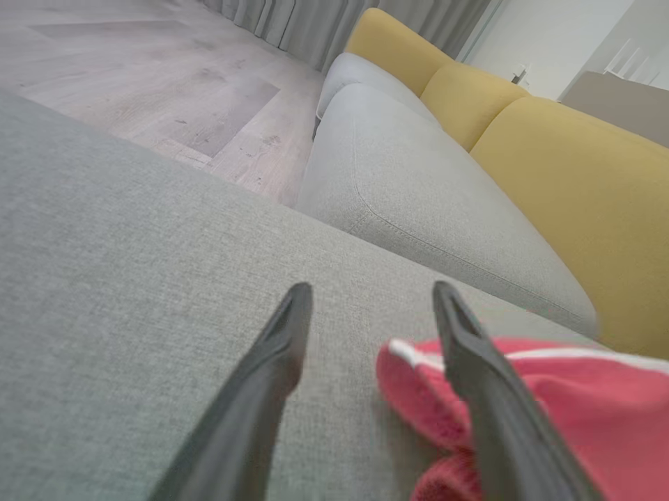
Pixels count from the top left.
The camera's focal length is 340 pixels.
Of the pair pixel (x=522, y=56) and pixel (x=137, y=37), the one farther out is pixel (x=522, y=56).
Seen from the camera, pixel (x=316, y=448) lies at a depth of 12 cm.
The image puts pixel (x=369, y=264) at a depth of 25 cm.
